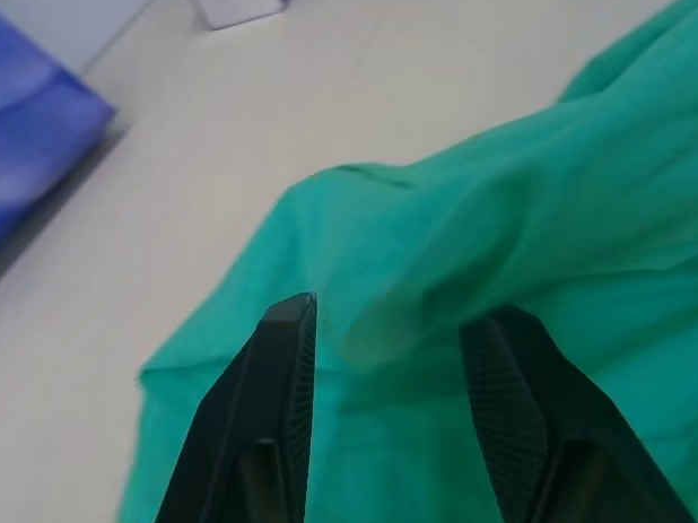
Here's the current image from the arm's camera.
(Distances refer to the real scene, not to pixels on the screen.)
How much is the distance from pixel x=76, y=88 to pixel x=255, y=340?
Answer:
389 mm
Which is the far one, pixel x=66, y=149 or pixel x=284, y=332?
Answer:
pixel x=66, y=149
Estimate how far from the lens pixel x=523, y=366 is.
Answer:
68 mm
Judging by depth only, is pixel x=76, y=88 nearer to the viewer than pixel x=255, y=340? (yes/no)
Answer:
no
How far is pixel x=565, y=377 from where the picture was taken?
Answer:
66 mm
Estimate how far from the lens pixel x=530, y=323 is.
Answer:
77 mm
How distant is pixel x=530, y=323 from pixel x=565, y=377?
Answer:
13 mm
